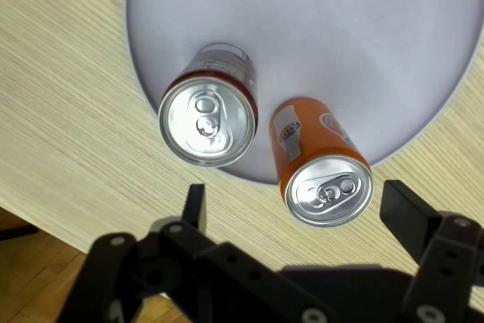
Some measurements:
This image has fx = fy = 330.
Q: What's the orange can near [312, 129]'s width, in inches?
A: 2.2 in
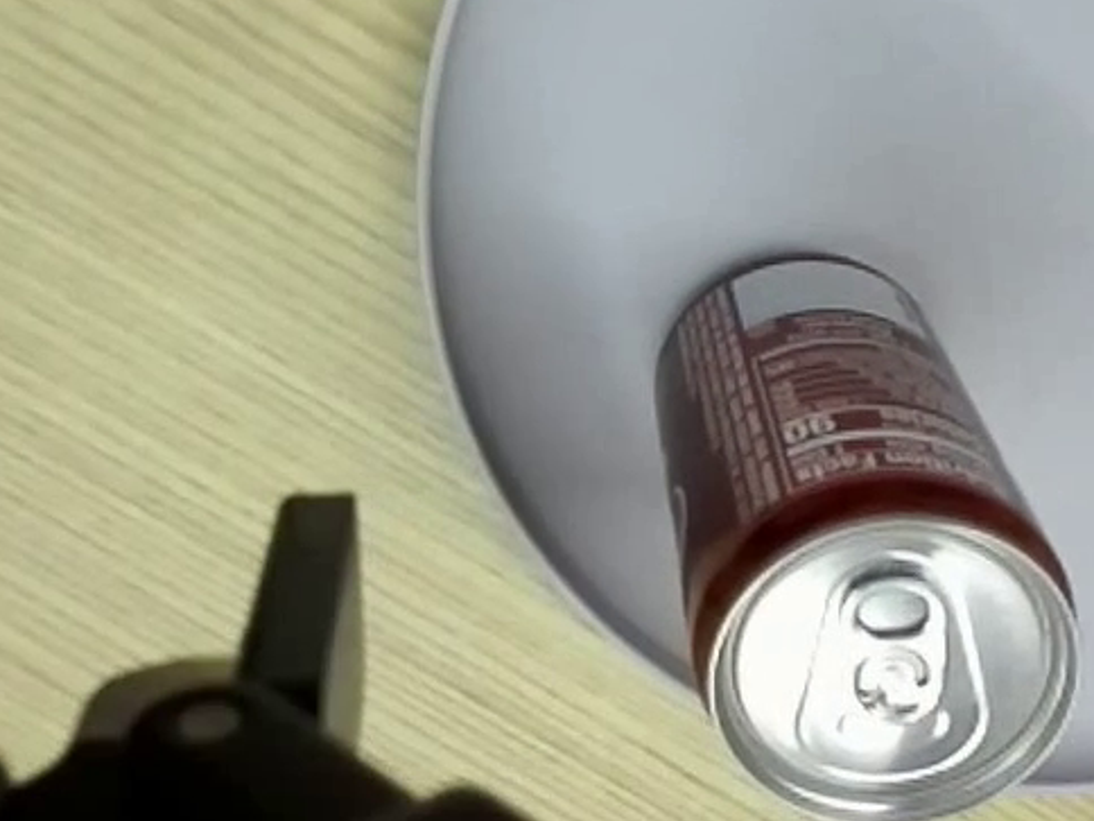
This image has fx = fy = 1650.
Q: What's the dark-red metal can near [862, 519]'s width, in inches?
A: 2.1 in
